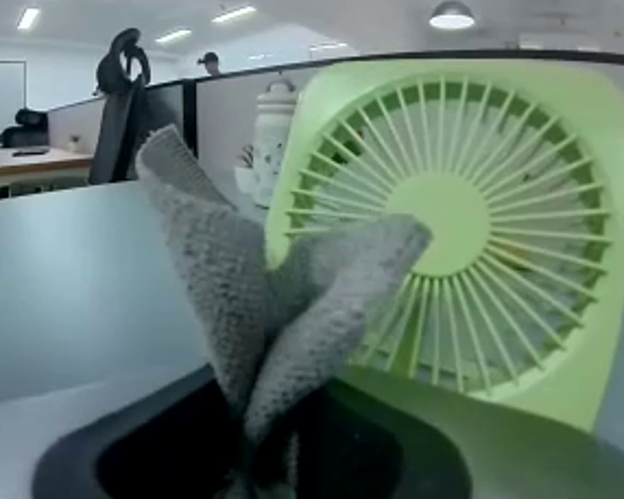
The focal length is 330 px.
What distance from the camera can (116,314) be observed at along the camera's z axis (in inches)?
8.98

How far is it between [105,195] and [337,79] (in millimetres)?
549

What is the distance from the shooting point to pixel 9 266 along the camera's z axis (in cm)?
25.8

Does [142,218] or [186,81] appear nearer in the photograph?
[142,218]

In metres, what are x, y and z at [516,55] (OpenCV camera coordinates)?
(0.296, -0.256, 0.381)

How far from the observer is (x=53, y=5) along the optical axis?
3.283 m

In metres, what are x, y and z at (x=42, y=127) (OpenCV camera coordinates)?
(-1.848, -0.784, 1.707)

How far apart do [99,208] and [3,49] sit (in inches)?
248.27

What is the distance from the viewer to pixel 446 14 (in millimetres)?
2878

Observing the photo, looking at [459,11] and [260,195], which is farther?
[459,11]

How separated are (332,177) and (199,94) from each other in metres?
0.775

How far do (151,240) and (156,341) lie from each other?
0.189 metres

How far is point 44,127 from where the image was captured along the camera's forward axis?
1713 millimetres

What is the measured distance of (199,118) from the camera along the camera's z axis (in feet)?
2.555

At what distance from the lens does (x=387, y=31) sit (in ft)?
16.678

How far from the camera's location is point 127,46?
2.368 feet

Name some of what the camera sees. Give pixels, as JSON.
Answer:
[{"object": "grey cloth", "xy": [260, 280]}]

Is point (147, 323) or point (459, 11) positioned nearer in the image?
point (147, 323)
